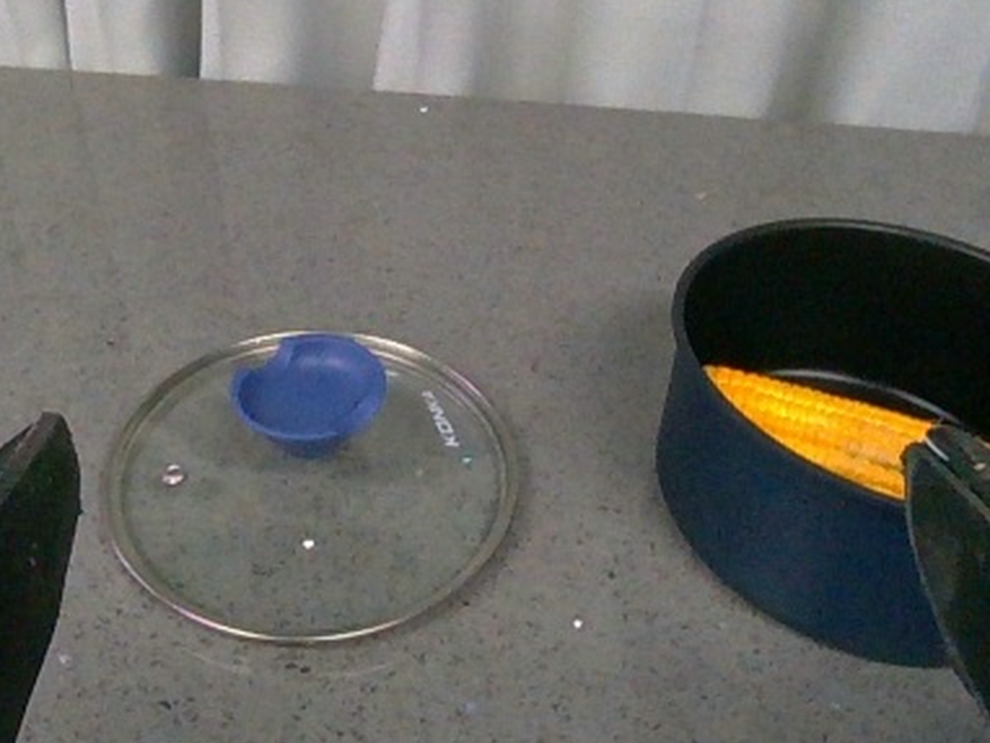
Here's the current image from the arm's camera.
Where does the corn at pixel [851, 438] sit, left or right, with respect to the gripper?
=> right
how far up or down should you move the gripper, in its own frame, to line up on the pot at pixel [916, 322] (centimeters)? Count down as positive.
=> 18.5
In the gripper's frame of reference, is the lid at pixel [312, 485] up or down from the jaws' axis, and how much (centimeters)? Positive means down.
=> 22.9
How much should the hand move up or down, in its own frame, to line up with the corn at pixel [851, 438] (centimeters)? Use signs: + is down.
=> 19.7
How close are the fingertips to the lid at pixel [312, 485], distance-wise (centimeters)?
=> 33.3
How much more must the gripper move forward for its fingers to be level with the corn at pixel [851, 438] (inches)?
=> 9.1
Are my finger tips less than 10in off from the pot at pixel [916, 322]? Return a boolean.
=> false
